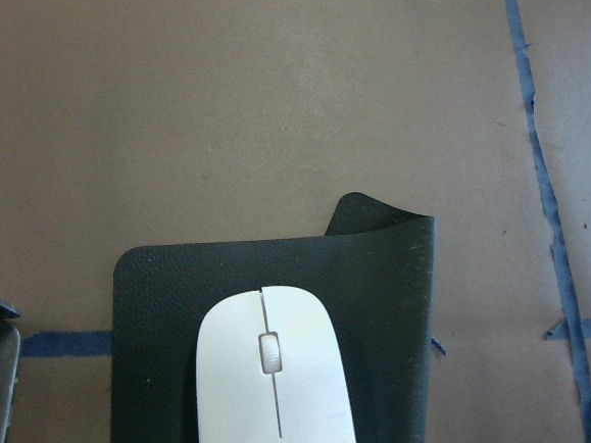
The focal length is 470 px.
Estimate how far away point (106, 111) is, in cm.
23.1
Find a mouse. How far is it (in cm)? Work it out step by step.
Position in the image: (268, 363)
Edge pixels: (196, 364), (341, 364)
Size in the image = 341 - 196 = 145 px
True size: about 5.7 cm
Distance = focal length * true size / size in the image = 470 * 5.7 / 145 = 18.5 cm
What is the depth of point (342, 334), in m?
0.216
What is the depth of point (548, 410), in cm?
23.4
